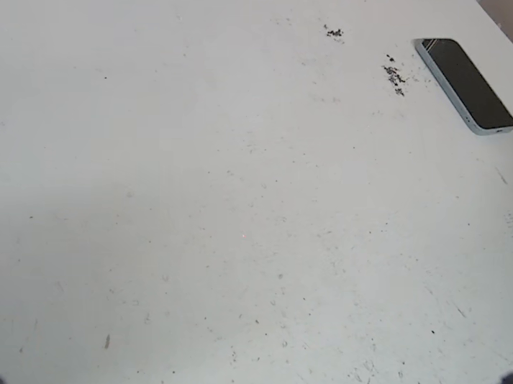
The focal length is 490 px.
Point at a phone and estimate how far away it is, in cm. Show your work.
Location: (460, 80)
Edges: (429, 38), (497, 132)
Size in pixels = sqrt((497 - 429)^2 + (132 - 38)^2) = 116 px
Real size ≈ 14.7 cm
Depth = focal length * real size / size in pixels = 490 * 14.7 / 116 = 62.1 cm
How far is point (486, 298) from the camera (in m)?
0.44
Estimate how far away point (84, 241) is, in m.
0.35
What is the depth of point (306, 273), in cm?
39.6
